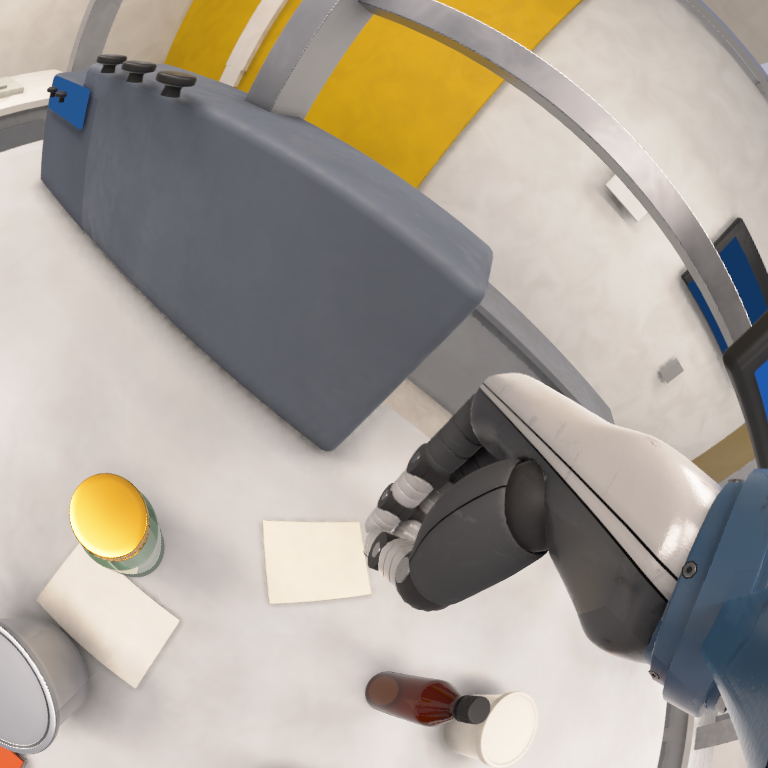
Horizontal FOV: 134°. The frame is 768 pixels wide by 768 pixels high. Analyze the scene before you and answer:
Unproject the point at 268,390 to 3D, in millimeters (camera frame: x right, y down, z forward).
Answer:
(-143, 8, 391)

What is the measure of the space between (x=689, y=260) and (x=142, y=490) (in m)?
0.657

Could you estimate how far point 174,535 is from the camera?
0.264 meters

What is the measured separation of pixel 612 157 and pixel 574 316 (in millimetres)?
2778

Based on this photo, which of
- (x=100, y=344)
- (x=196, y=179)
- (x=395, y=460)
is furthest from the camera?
(x=395, y=460)

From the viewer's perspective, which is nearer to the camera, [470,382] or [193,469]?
[193,469]

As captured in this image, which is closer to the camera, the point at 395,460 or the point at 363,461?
the point at 363,461

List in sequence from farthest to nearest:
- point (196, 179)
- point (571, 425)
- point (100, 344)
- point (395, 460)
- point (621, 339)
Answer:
point (621, 339)
point (395, 460)
point (100, 344)
point (196, 179)
point (571, 425)

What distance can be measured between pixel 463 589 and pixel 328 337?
0.841 ft

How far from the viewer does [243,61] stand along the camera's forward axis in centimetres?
188.0

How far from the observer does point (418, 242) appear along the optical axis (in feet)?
0.774

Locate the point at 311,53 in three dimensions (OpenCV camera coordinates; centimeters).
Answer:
(-8.4, -38.2, 23.5)

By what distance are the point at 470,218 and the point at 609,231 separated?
3.914 feet

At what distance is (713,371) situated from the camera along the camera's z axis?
2.153 m

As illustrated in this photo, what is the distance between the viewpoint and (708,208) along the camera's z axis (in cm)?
148.3

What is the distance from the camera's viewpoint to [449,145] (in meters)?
2.087

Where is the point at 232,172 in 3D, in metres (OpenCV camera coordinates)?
(-0.142, -0.199, 0.242)

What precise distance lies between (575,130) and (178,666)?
2.203ft

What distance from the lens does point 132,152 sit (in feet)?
0.827

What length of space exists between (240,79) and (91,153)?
338.7 centimetres

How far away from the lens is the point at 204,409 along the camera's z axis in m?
0.366

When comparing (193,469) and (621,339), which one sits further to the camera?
(621,339)

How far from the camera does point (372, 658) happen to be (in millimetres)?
287
